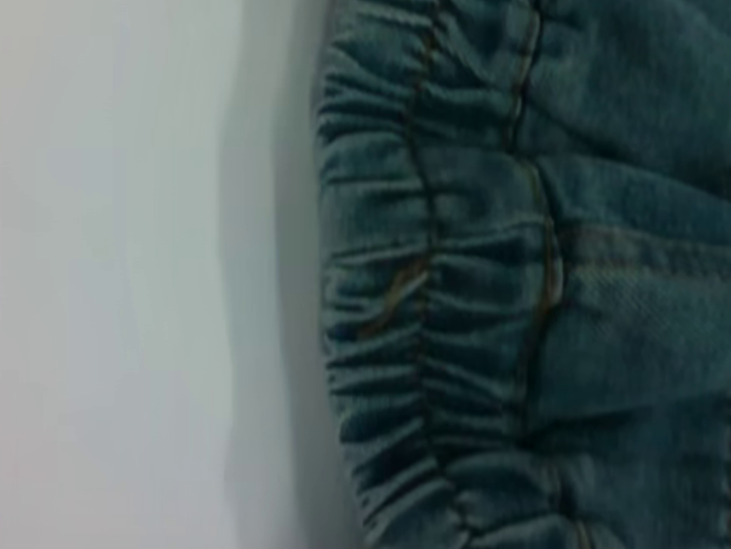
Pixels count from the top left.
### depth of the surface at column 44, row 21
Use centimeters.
About 17.9 cm from the camera.

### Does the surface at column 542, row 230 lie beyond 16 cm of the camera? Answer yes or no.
Yes

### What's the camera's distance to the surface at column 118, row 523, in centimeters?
About 17.7 cm.

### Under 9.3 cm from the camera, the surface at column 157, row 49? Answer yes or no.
No

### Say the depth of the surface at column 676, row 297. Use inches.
8.5 in or so.

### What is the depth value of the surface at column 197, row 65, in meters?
I'd say 0.192 m.

